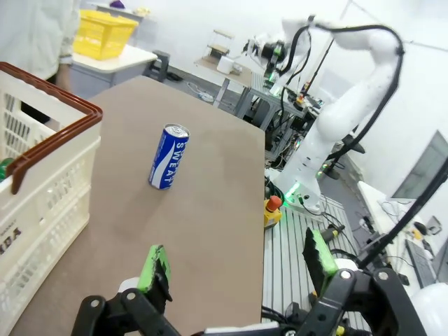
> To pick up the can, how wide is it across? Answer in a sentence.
I'd say 0.050 m.
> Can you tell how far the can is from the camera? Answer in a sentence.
It's roughly 0.483 m from the lens.
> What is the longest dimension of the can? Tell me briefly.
0.140 m end to end.
